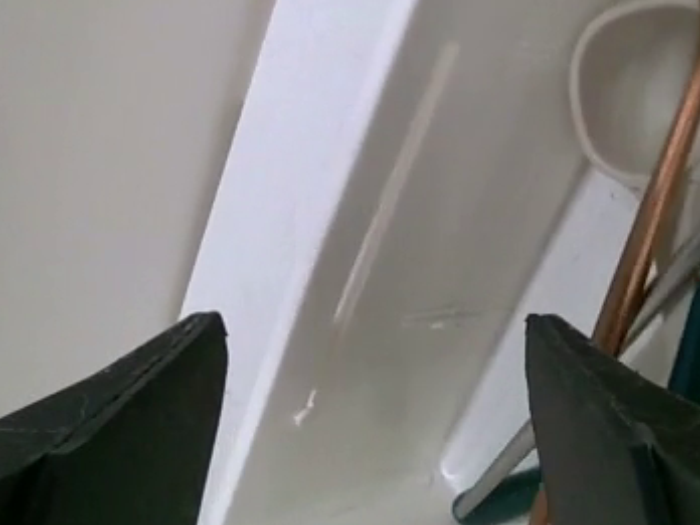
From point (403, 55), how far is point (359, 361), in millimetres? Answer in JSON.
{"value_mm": 97}
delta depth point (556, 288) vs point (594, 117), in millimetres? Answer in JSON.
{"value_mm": 42}
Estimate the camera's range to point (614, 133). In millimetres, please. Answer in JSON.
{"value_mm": 203}
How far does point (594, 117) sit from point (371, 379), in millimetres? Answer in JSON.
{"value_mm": 102}
